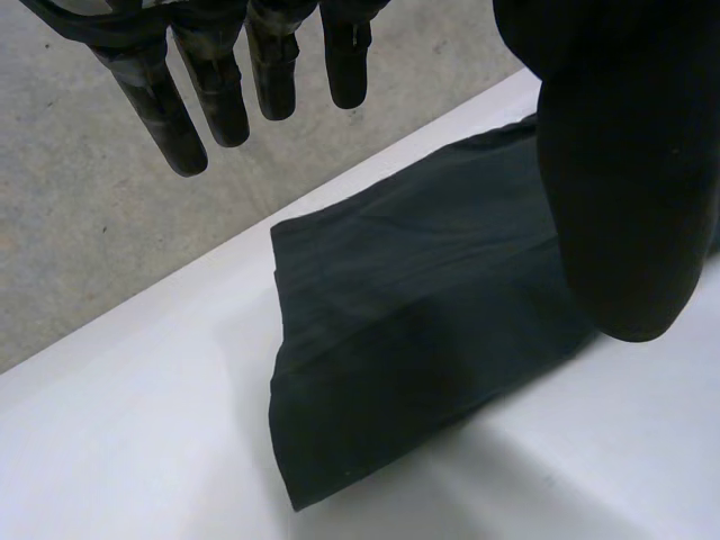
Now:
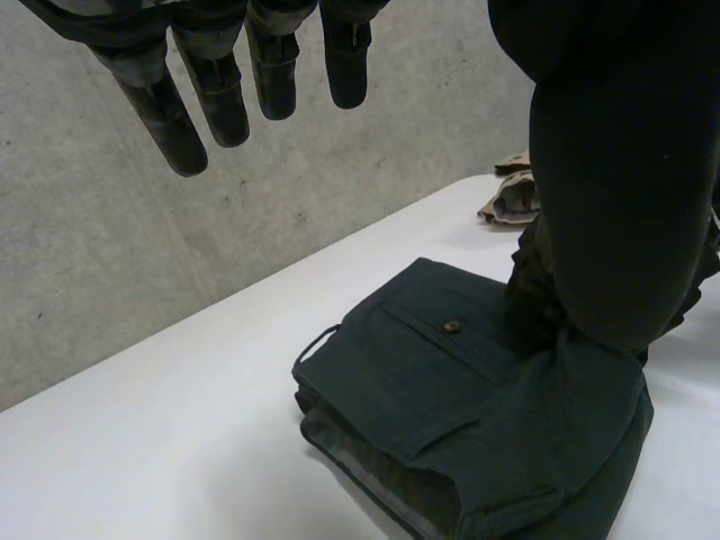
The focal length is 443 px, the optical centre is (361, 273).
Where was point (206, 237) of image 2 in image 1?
[258, 142]
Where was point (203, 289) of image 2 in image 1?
[260, 198]
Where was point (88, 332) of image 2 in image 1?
[152, 246]
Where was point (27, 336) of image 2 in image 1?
[96, 251]
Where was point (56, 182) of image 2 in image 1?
[100, 88]
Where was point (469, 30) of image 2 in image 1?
out of view
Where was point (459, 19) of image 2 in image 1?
out of view
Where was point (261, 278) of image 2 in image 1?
[320, 184]
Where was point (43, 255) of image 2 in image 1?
[98, 167]
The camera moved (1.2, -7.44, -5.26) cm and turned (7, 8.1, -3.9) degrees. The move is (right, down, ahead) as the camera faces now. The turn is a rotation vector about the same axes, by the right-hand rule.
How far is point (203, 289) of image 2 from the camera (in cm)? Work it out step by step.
Same point in image 1: (260, 198)
Lens distortion: small
Corrected for the turn = (260, 198) rotated by (-7, -8.1, 3.9) degrees = (197, 242)
Disparity in y = 242 − 289 = -47 px
Pixels from centre = 242 − 273 = -31 px
Depth = (focal length × move down − pixels from centre × move ahead) ÷ disparity = (443 × (-7.44) − (-31) × (-5.26)) ÷ (-47) = (-3295.92 − 163.06) ÷ (-47) = -3458.98 ÷ (-47) = 73.6 cm
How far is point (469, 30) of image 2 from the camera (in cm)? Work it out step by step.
Same point in image 1: out of view, so can't triangulate
Depth by eye ≈ 96.7 cm
